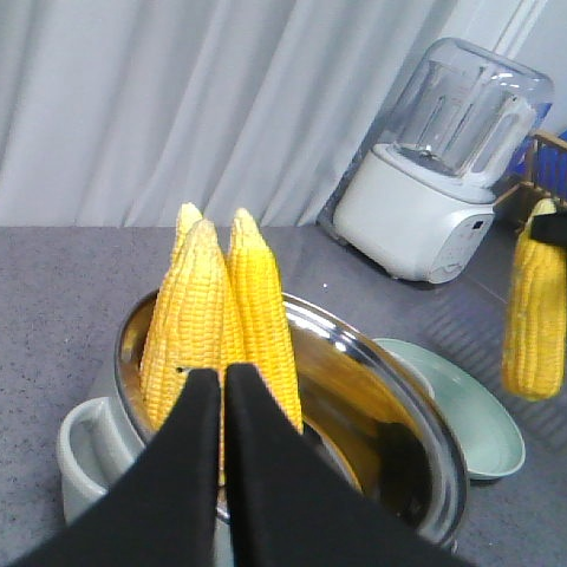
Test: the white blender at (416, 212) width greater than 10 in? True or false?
False.
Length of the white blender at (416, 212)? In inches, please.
Roughly 14.0 in.
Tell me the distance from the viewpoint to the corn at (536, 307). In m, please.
Roughly 0.472 m.
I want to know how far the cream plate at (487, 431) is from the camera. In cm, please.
Roughly 67.0 cm.
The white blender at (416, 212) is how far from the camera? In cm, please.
Roughly 89.7 cm.
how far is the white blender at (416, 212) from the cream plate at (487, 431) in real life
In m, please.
Roughly 0.351 m.
